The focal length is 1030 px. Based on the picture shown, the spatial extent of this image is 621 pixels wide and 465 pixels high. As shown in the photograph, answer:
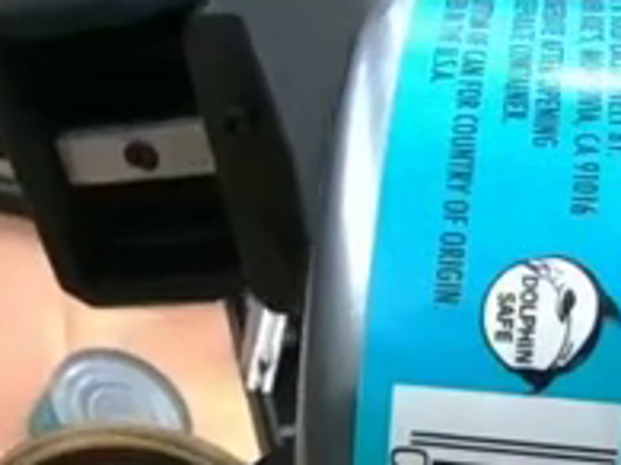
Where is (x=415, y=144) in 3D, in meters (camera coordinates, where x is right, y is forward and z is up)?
(0.008, 0.081, 0.007)

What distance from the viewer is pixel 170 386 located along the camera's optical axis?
0.63 metres

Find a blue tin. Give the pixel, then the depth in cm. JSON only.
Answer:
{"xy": [546, 310], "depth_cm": 7.5}

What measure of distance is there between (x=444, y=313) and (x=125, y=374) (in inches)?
21.64

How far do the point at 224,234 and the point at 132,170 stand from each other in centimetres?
2.2

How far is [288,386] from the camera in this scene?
729 mm

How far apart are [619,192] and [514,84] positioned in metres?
0.01

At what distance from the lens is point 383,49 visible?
0.09 metres

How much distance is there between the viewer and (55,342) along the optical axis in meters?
0.64

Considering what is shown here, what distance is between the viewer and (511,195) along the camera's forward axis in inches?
3.05

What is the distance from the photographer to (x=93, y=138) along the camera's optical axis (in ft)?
0.63

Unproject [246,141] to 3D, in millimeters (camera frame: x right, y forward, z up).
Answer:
(-10, 164, 14)

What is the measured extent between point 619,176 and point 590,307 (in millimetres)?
10

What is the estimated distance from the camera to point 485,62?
0.08 metres

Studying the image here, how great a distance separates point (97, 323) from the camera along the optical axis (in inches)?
26.46
